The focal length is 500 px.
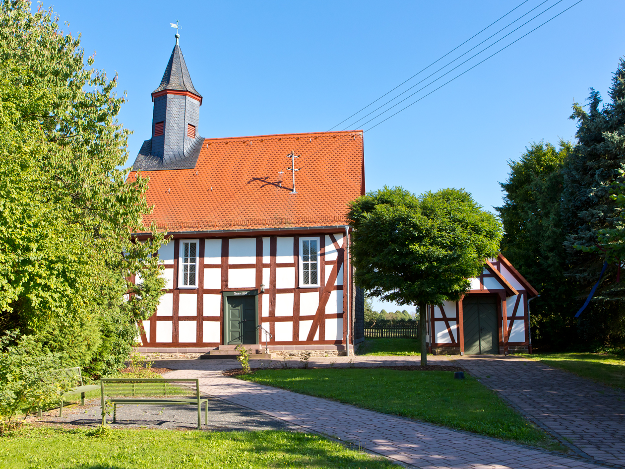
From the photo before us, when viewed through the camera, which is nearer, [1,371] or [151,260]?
[1,371]

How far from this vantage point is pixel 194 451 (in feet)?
19.6

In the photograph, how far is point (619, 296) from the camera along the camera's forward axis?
57.4 feet

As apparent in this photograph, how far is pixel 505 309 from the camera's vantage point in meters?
18.5

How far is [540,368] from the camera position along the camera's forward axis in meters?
14.1

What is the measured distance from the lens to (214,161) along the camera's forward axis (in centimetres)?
2268

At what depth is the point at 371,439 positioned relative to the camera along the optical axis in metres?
6.65

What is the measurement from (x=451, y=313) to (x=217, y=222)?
9576 millimetres

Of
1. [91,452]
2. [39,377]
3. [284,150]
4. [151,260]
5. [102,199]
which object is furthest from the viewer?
[284,150]

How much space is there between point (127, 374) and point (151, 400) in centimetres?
607

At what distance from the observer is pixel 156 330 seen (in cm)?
1919

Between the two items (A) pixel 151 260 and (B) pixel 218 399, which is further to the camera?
(A) pixel 151 260

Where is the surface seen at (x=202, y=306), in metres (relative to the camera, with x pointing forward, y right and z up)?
(19.12, -4.21, -2.77)

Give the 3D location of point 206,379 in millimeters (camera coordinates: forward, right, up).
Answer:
(12674, -2705, -3691)

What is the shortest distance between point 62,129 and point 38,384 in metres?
8.57

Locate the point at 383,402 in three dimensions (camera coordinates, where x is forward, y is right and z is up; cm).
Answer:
(907, 128, -303)

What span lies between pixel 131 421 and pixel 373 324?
2531cm

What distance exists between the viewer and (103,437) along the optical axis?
6833mm

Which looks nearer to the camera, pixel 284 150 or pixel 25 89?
pixel 25 89

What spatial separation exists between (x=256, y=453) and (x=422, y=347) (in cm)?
943

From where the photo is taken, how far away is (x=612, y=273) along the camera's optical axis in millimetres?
18446

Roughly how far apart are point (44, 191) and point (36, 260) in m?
2.17

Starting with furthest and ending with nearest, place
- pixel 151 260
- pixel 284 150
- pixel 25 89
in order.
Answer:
pixel 284 150
pixel 151 260
pixel 25 89
